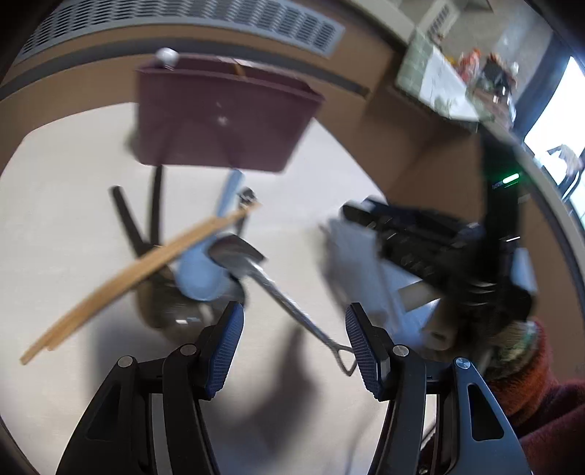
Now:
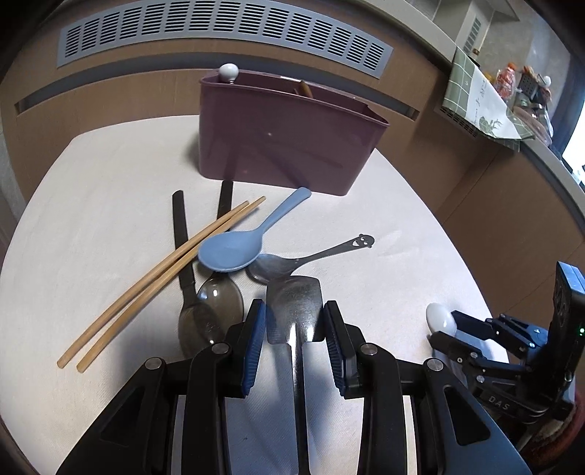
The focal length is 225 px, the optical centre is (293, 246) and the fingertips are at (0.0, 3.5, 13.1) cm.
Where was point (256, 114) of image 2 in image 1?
[191, 98]
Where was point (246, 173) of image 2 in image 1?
[184, 156]
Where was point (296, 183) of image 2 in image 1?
[232, 163]
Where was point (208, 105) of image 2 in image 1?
[145, 92]
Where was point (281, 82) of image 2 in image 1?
[219, 64]
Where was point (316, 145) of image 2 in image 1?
[250, 125]
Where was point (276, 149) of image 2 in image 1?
[213, 131]
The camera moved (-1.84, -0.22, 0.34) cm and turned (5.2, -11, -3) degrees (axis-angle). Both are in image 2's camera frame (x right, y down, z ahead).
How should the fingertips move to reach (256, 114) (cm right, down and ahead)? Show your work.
In image 1: (191, 98)
Lens distortion: too large to triangulate
Depth ≈ 16.8 cm
Right of the camera ≈ -3.1 cm
Down from the camera ≈ -11.4 cm
Offset = (right, down, depth) − fingertips = (-3.1, -11.4, 16.8) − (0.0, 3.5, 13.1) = (-3.1, -14.9, 3.7) cm
Between the fingers? no
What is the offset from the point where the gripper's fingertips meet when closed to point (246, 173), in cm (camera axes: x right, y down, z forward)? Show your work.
In image 1: (184, 156)
Lens distortion: too large to triangulate
Depth ≈ 22.0 cm
Right of the camera ≈ -4.8 cm
Down from the camera ≈ -7.6 cm
Offset = (right, down, depth) − fingertips = (-4.8, -7.6, 22.0) − (0.0, 3.5, 13.1) = (-4.8, -11.1, 8.9) cm
Between the fingers? no
